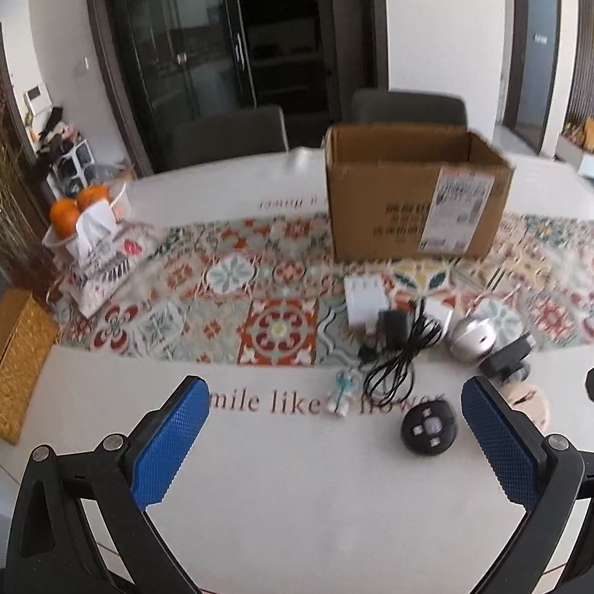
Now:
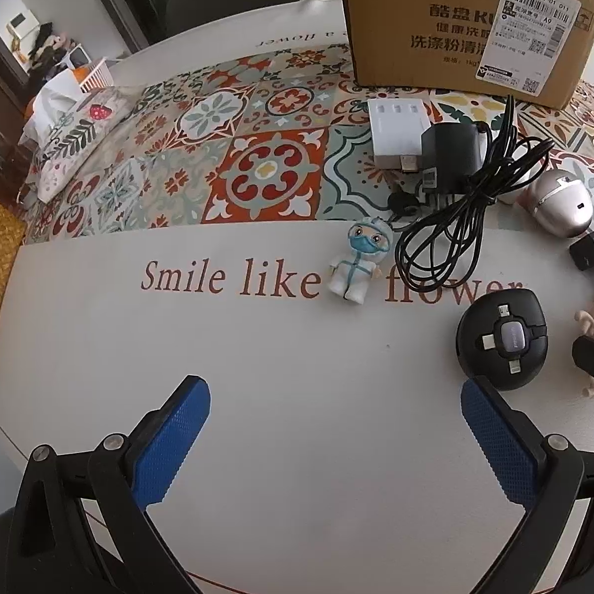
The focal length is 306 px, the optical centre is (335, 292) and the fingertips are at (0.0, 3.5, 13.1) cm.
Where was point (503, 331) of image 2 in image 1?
[426, 423]
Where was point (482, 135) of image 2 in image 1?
[411, 313]
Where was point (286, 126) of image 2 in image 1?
[289, 295]
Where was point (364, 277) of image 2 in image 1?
[346, 401]
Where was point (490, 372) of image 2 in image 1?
[420, 446]
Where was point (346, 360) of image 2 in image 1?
[338, 447]
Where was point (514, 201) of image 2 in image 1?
[439, 343]
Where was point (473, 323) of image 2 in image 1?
[408, 420]
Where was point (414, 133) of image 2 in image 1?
[374, 306]
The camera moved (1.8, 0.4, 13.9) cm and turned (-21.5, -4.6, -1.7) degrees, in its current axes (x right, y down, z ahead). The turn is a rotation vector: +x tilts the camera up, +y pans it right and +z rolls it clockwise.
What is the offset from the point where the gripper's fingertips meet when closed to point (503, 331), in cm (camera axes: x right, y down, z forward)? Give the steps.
Same point in image 1: (426, 423)
Lens distortion: too large to triangulate
Depth by eye ≈ 14.0 cm
Right of the camera ≈ 8.7 cm
Down from the camera ≈ 2.0 cm
Offset = (right, down, depth) − fingertips = (8.7, 2.0, 14.0) − (0.0, 3.5, 13.1) = (8.7, -1.5, 0.9) cm
If I closed now, would that point be between the fingertips? no
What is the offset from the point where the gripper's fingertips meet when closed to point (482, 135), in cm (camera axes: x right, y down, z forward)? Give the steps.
Same point in image 1: (411, 313)
Lens distortion: too large to triangulate
Depth by eye ≈ 14.6 cm
Right of the camera ≈ 8.5 cm
Down from the camera ≈ -9.1 cm
Offset = (right, down, depth) − fingertips = (8.5, -9.1, 14.6) − (0.0, 3.5, 13.1) = (8.5, -12.6, 1.5) cm
If I closed now, would that point be between the fingertips? no
